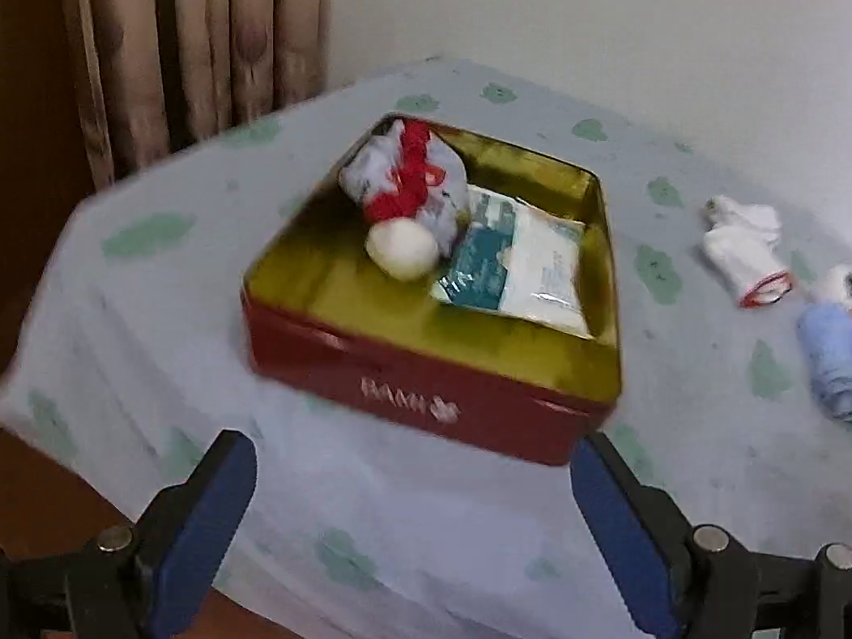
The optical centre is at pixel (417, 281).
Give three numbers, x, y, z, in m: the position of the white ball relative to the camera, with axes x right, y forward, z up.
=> (-0.006, 0.283, 0.028)
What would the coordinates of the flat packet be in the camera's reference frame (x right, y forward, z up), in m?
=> (0.066, 0.294, 0.017)
